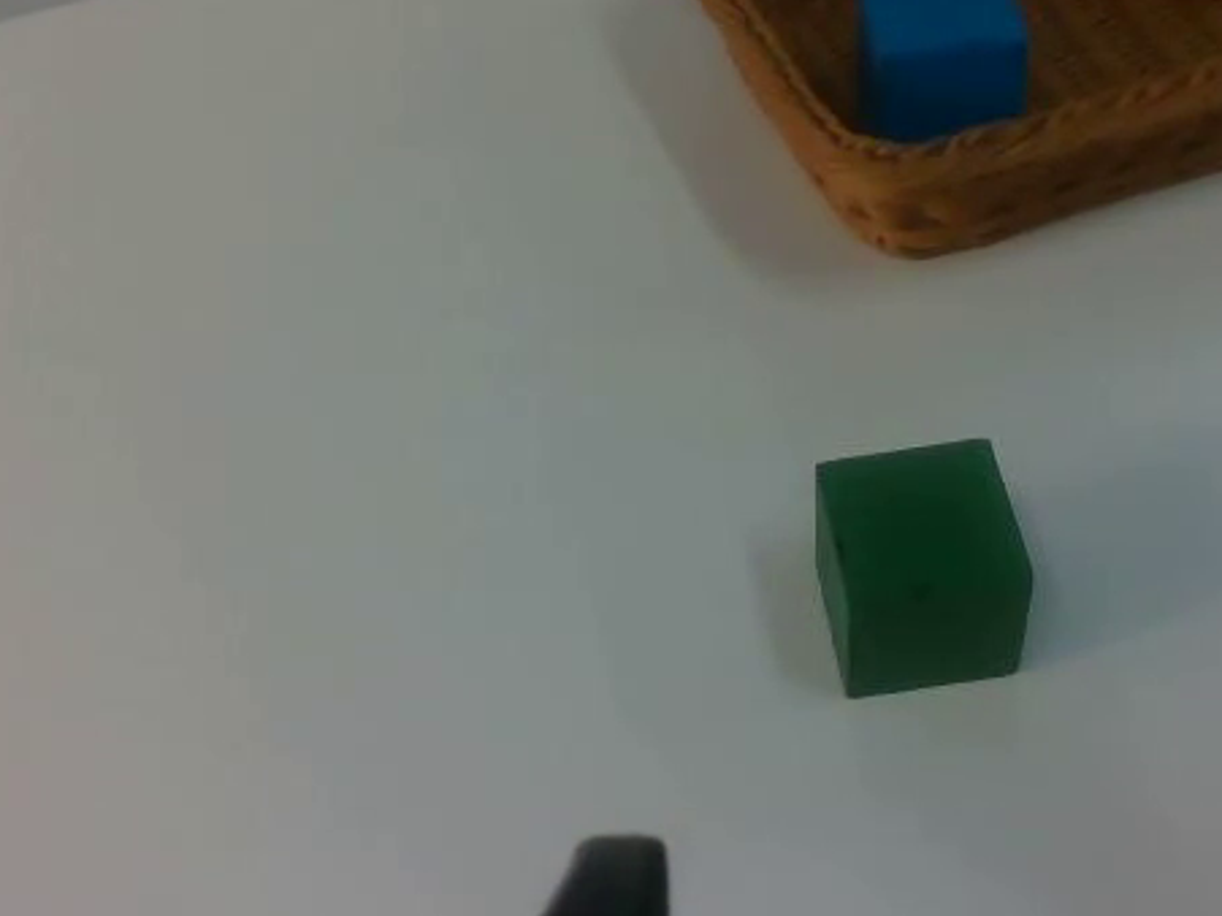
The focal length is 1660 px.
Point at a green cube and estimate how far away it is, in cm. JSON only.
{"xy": [919, 567], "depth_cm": 43.1}
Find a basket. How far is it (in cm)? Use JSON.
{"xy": [1055, 161], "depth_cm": 52.4}
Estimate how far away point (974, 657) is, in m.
0.454
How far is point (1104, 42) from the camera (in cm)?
63.1
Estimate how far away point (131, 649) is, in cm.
48.7
